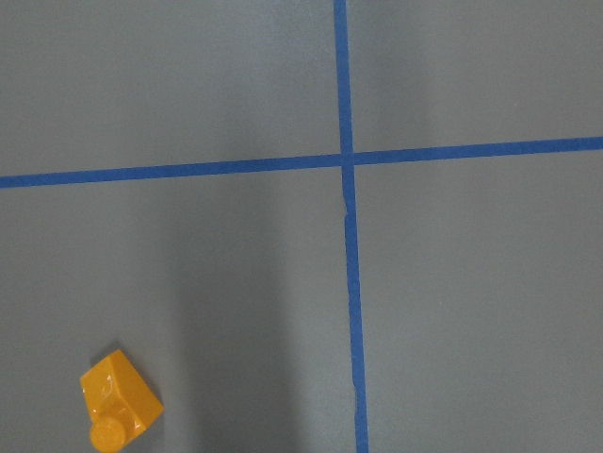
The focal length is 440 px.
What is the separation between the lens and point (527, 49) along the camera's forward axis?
34.3cm

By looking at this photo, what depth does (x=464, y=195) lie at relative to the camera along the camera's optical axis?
0.348 metres

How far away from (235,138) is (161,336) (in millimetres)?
176

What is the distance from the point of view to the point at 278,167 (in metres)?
0.355

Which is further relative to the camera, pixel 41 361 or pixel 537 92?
pixel 41 361

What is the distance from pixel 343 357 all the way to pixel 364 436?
0.067 metres

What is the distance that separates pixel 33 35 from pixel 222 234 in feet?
0.764

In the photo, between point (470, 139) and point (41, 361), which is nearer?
point (470, 139)

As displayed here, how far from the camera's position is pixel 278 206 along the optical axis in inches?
14.04

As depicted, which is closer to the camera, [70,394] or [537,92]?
[537,92]

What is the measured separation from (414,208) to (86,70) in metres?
0.295

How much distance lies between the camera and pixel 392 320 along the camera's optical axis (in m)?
0.353

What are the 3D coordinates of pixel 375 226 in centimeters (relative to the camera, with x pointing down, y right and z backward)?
(0.1, 5.9, -35.2)

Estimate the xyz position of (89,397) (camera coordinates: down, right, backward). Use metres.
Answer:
(0.136, -0.168, -0.342)

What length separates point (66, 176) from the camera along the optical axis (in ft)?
1.203

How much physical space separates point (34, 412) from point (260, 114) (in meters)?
0.319

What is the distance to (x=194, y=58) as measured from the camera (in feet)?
1.176

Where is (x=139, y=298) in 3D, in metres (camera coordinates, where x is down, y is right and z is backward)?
(0.062, -0.136, -0.365)

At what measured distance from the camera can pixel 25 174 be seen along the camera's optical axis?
36.8cm

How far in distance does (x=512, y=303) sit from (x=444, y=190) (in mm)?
105

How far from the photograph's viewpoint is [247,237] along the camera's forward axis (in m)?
0.359
